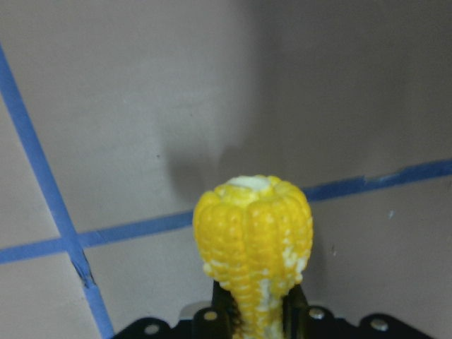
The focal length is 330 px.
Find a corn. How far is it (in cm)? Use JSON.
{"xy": [253, 222], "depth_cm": 12.8}
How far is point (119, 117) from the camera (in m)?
0.182
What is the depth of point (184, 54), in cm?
17.2
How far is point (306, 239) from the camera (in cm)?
13.6
